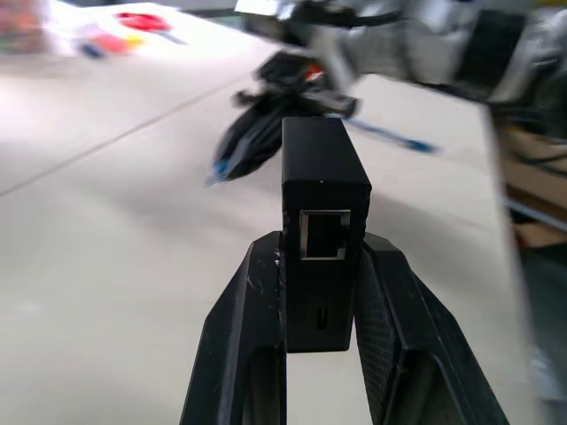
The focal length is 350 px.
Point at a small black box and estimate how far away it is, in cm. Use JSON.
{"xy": [322, 212], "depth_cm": 8.1}
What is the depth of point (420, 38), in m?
0.24
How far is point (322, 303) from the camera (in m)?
0.09
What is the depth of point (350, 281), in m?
0.09
